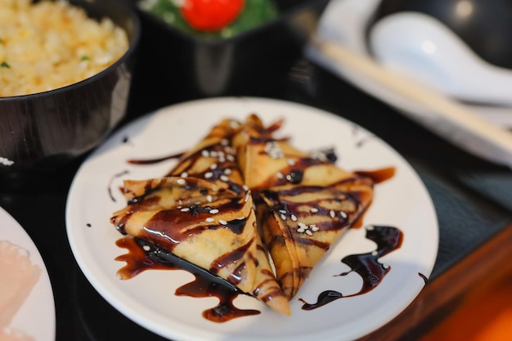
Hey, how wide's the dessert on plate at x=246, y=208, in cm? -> 11.4
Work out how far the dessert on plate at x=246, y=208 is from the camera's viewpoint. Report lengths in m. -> 0.347
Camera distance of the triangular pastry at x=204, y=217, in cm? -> 34.7
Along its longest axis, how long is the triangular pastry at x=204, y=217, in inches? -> 3.2
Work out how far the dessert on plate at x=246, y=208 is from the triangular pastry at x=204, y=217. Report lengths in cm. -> 1.9
